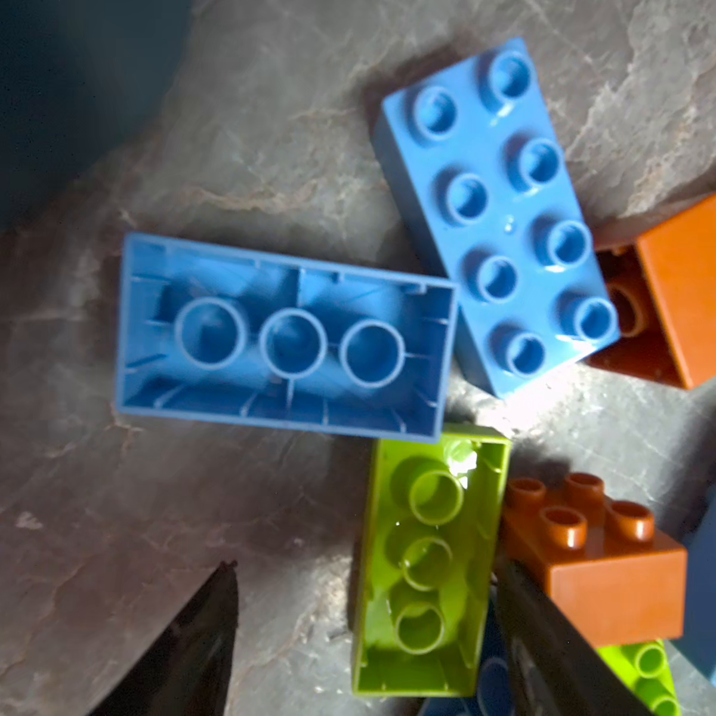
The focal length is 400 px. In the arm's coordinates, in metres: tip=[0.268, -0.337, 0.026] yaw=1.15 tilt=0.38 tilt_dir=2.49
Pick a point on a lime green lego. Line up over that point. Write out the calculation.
Lime green lego: at (434, 485)
Spot straight below the gripper: (362, 575)
Gap right in the image ≈ 0.017 m
Gap up in the image ≈ 0.020 m
Image right, in the arm's axes = (cos(yaw), sin(yaw)) = (cos(1.15), sin(1.15)) = (0.408, 0.913)
Image up, in the arm's axes = (-sin(yaw), cos(yaw)) = (-0.913, 0.408)
Move = gap right × image right + gap up × image up = 0.017 × (0.408, 0.913) + 0.020 × (-0.913, 0.408) = (-0.011, 0.024) m
Goal = tip + move = (0.268, -0.337) + (-0.011, 0.024) = (0.257, -0.313) m
Distance to move = √((-0.011)² + 0.024²) = 0.026 m
Lined up to begin with (within 0.02 m)? 0.026 ≥ 0.02, so no
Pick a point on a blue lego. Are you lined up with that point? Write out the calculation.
Blue lego: at (469, 155)
Spot straight below the gripper: (362, 575)
Gap right in the image ≈ 0.021 m
Gap up in the image ≈ 0.090 m
Image right, in the arm's axes = (cos(yaw), sin(yaw)) = (cos(1.15), sin(1.15)) = (0.408, 0.913)
Image up, in the arm's axes = (-sin(yaw), cos(yaw)) = (-0.913, 0.408)
Move = gap right × image right + gap up × image up = 0.021 × (0.408, 0.913) + 0.090 × (-0.913, 0.408) = (-0.074, 0.056) m
Goal = tip + move = (0.268, -0.337) + (-0.074, 0.056) = (0.194, -0.281) m
Distance to move = √((-0.074)² + 0.056²) = 0.093 m
Lined up (within 0.02 m)? 0.093 ≥ 0.02, so no
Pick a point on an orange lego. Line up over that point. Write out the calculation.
Orange lego: at (608, 568)
Spot straight below the gripper: (362, 575)
Gap right in the image ≈ 0.049 m
Gap up in the image ≈ 0.011 m
Image right, in the arm's axes = (cos(yaw), sin(yaw)) = (cos(1.15), sin(1.15)) = (0.408, 0.913)
Image up, in the arm's axes = (-sin(yaw), cos(yaw)) = (-0.913, 0.408)
Move = gap right × image right + gap up × image up = 0.049 × (0.408, 0.913) + 0.011 × (-0.913, 0.408) = (0.010, 0.049) m
Goal = tip + move = (0.268, -0.337) + (0.010, 0.049) = (0.278, -0.288) m
Distance to move = √(0.010² + 0.049²) = 0.050 m
Lined up to begin with (within 0.02 m)? 0.050 ≥ 0.02, so no
